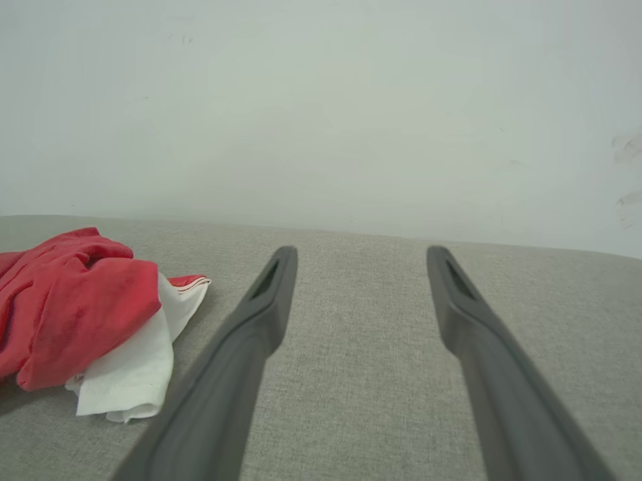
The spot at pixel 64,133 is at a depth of 694 millimetres.
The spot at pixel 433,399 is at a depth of 209 millimetres.
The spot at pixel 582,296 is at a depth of 296 millimetres.
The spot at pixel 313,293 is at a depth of 314 millimetres.
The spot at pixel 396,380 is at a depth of 223 millimetres.
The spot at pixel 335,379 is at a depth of 227 millimetres.
